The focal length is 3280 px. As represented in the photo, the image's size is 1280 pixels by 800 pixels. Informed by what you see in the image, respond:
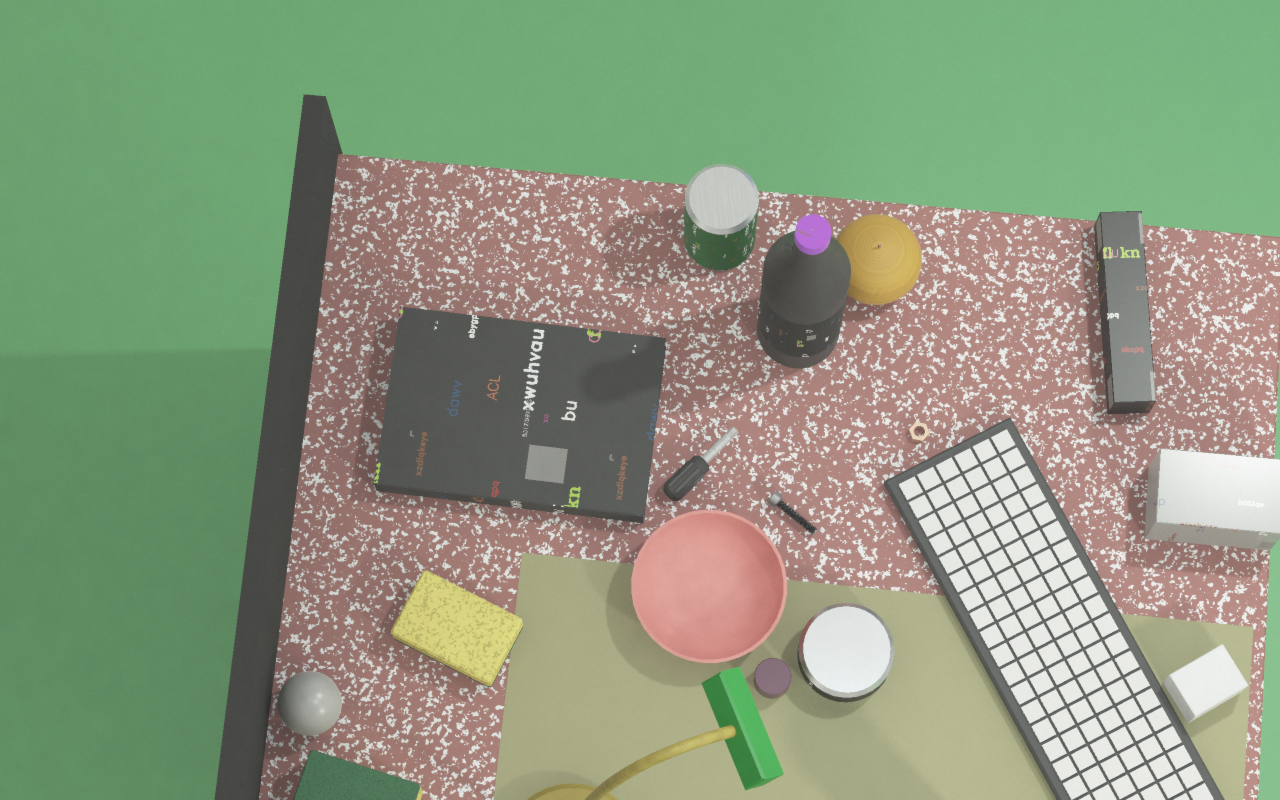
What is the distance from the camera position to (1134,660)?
291.3 cm

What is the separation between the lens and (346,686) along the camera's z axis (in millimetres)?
2929

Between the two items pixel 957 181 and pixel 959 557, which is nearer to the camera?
pixel 959 557

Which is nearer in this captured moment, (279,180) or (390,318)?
(390,318)

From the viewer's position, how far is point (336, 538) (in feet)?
9.72

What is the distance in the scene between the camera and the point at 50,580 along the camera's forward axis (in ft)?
12.13

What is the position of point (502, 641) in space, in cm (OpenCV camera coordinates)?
(-12.2, 21.4, 290.8)

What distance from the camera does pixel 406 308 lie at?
2984 mm

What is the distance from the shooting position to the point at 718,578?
2947 millimetres

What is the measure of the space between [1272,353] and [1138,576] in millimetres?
245

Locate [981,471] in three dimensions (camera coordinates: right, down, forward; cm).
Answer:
(30.8, 6.4, 295.6)

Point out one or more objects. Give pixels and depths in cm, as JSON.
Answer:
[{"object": "screwdriver", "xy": [695, 469], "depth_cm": 295.6}, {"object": "box", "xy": [1124, 312], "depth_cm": 296.4}]

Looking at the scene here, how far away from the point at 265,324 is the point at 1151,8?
110.2 cm

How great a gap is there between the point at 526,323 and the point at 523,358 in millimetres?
33

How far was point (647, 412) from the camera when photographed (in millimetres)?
2959

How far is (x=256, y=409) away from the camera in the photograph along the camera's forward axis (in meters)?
3.74

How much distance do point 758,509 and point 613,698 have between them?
21.7cm
